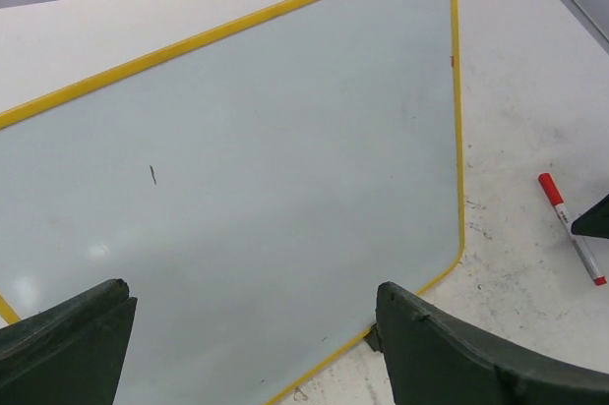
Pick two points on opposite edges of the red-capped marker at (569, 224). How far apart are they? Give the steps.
True size ≈ 14.1 cm
Edge pixels: (542, 173), (601, 284)
Size in the image = √((601 - 542)² + (284 - 173)²) = 126 px
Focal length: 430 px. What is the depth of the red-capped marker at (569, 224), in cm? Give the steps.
Depth = focal length · true size / size in the image = 430 · 14.1 / 126 = 48.1 cm
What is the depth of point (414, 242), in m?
0.377
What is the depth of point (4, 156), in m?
0.193
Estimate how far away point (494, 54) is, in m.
0.600
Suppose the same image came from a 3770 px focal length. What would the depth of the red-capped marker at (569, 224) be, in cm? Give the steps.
Depth = focal length · true size / size in the image = 3770 · 14.1 / 126 = 421.9 cm
